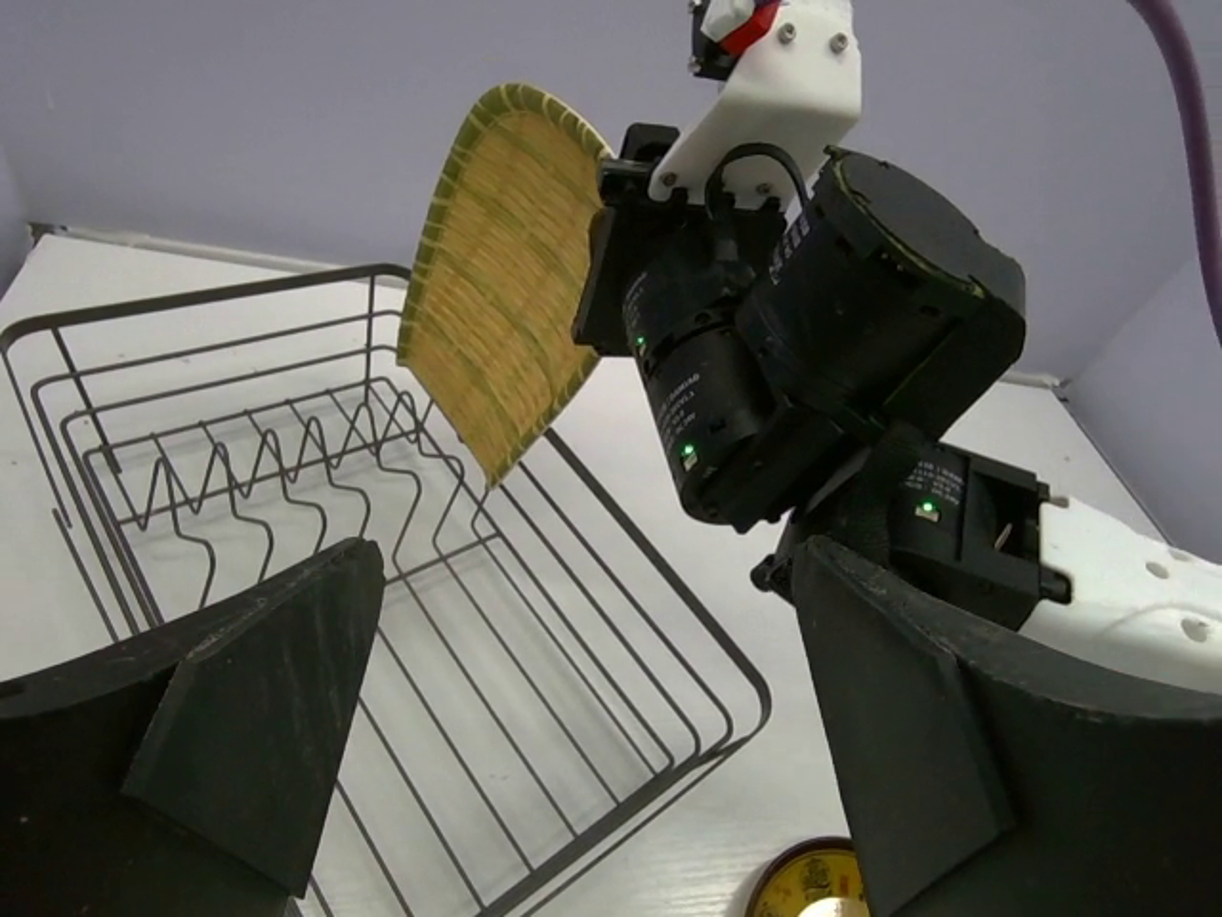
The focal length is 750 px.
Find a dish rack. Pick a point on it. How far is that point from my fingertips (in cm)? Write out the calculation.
Where the fingertips would meet: pixel (587, 550), depth ~ 14.9 cm
Dish rack: pixel (226, 430), depth ~ 53.0 cm
Ahead = object depth - fingertip depth = 53.0 - 14.9 = 38.1 cm
Right of the fingertips ~ -27.3 cm
Down from the fingertips ~ -4.4 cm
Straight-line distance = sqrt(ahead**2 + right**2 + down**2) = sqrt(38.1**2 + (-27.3)**2 + (-4.4)**2) = 47.1 cm
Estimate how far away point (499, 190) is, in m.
0.42
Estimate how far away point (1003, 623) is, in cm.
22.9
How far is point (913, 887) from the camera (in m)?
0.09
